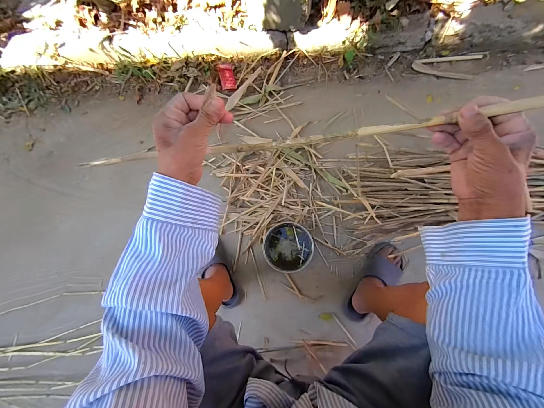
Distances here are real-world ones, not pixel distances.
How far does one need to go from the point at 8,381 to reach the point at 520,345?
1.388 meters

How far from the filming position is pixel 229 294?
29.96 inches

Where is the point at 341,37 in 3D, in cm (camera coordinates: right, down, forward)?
(25.7, -61.3, 84.8)

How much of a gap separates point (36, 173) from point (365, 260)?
4.337 feet

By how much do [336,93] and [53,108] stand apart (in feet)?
3.847

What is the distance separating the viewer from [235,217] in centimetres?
84.2

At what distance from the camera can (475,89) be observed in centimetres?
92.0

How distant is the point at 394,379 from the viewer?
35.6 centimetres

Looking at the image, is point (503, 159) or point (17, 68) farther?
point (17, 68)

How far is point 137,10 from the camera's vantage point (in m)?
0.893

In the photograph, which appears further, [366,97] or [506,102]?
[366,97]

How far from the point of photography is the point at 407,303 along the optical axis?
0.401m

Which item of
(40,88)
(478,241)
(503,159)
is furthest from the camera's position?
(40,88)

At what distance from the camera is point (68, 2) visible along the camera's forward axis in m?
1.087

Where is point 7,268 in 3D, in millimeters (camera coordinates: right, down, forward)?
(-1066, 258, 927)

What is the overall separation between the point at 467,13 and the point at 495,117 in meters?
0.855

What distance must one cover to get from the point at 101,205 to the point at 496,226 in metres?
1.232

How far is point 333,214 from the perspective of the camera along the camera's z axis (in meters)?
0.816

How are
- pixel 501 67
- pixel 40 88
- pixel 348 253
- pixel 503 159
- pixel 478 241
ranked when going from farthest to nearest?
1. pixel 40 88
2. pixel 501 67
3. pixel 348 253
4. pixel 478 241
5. pixel 503 159

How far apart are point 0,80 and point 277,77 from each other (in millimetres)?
1195

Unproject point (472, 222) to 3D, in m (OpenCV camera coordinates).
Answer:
(0.252, 0.023, 0.289)

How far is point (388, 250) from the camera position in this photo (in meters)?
0.777

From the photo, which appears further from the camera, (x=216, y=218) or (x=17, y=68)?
(x=17, y=68)
